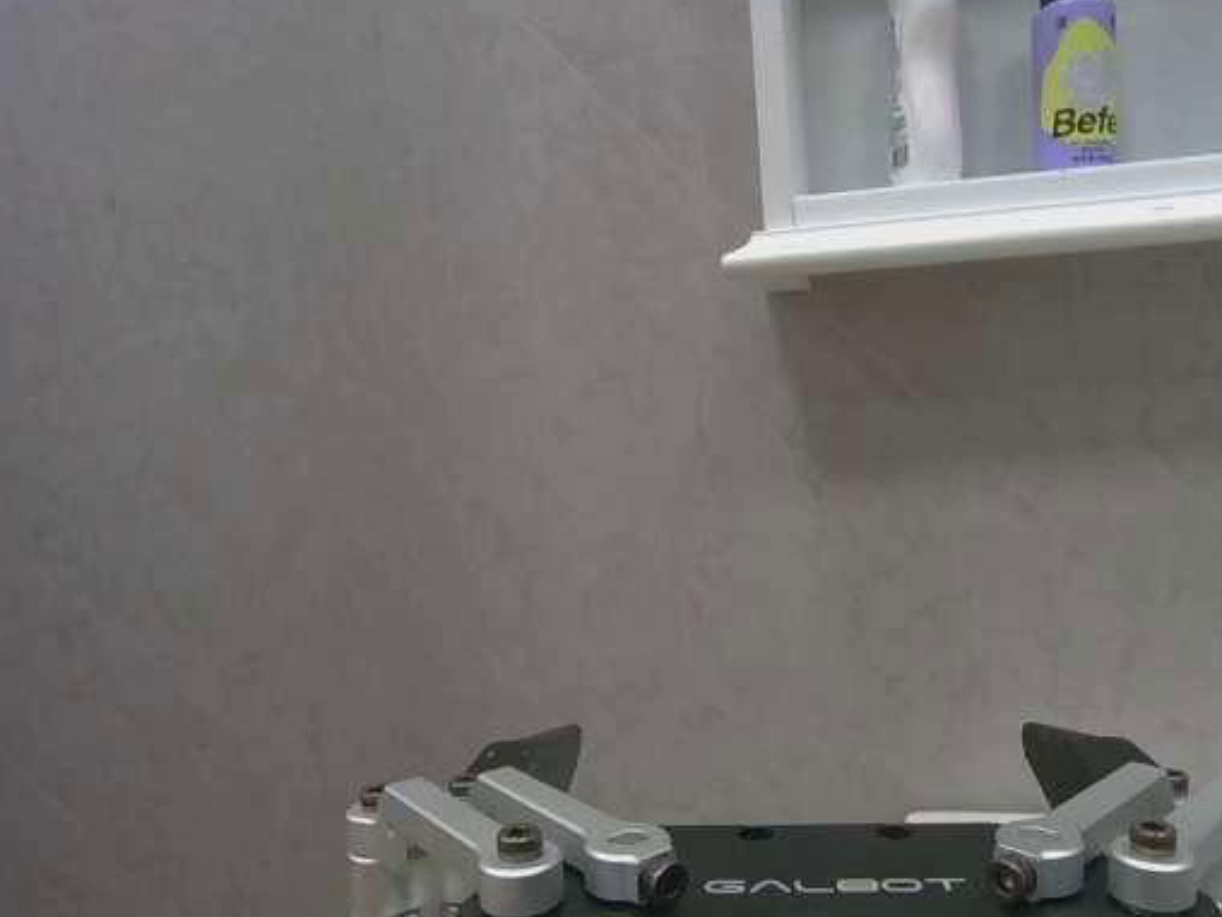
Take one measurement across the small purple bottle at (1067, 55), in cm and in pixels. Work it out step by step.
Physical size ~ 4.3 cm
Edges: (1033, 56), (1114, 54)
Apparent size = sqrt((1114 - 1033)**2 + (56 - 54)**2) = 81 px
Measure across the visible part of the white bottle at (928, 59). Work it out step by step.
Physical size ~ 3.6 cm
Edges: (896, 60), (959, 59)
Apparent size = sqrt((959 - 896)**2 + (60 - 59)**2) = 63 px
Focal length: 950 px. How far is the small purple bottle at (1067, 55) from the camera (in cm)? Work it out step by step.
Depth = focal length * physical size / apparent size = 950 * 4.3 / 81 = 50.4 cm
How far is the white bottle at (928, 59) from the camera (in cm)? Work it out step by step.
Depth = focal length * physical size / apparent size = 950 * 3.6 / 63 = 54.3 cm
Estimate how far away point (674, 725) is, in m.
0.708
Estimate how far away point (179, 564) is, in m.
0.768
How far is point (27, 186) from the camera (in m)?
0.738
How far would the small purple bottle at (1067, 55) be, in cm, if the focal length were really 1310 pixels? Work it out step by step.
Depth = focal length * physical size / apparent size = 1310 * 4.3 / 81 = 69.5 cm
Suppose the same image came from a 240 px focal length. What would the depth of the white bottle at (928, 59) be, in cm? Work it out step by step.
Depth = focal length * physical size / apparent size = 240 * 3.6 / 63 = 13.7 cm
